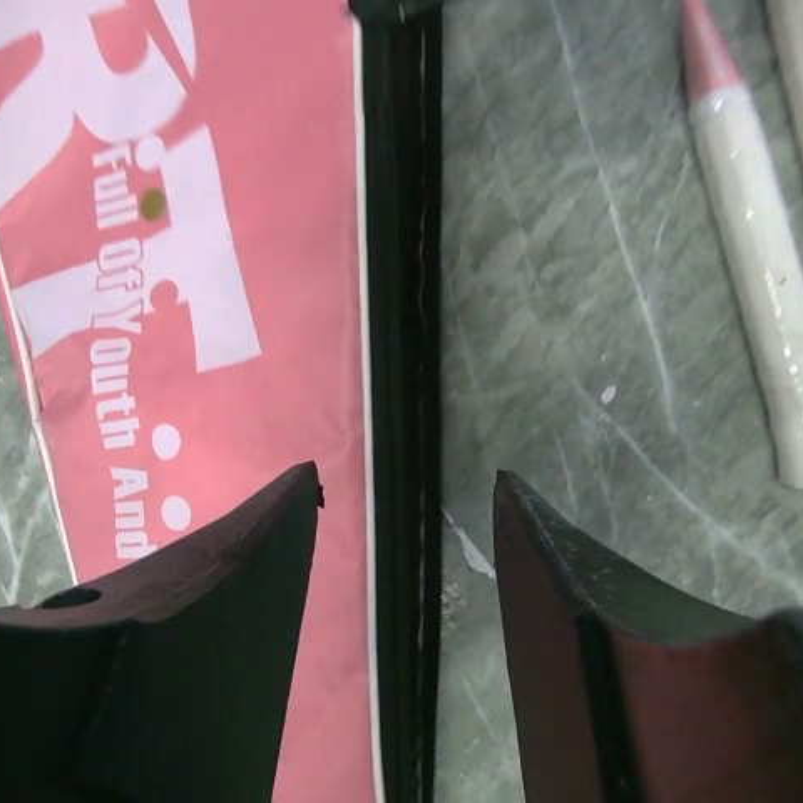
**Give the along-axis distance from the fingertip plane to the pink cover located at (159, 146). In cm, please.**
14.4 cm

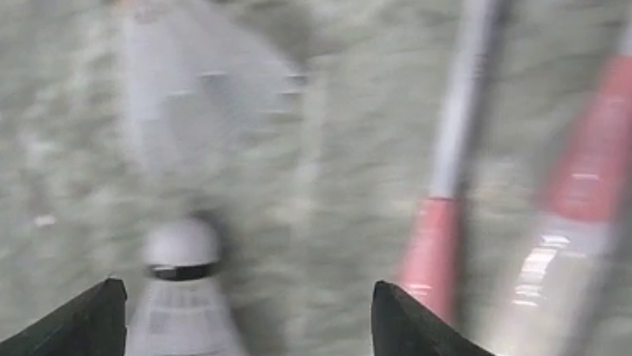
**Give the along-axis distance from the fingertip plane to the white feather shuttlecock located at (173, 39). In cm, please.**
9.1 cm

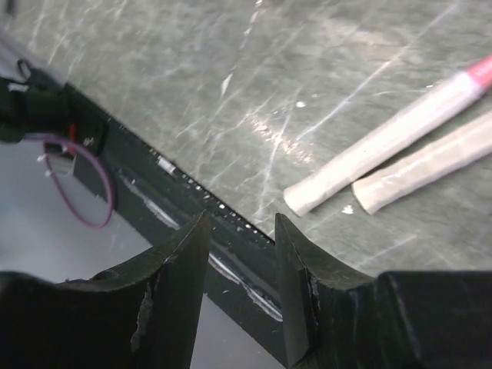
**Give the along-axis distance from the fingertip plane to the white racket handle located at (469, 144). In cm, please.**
7.2 cm

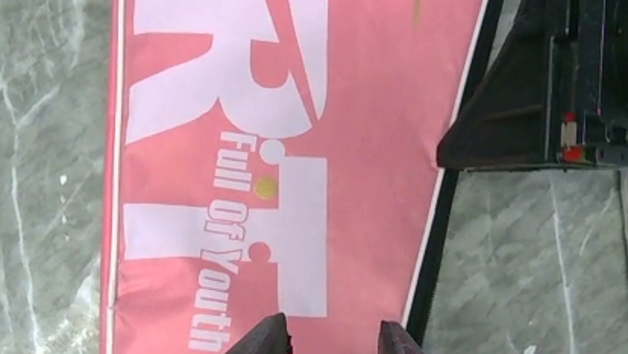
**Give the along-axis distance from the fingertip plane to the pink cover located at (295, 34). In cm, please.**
21.3 cm

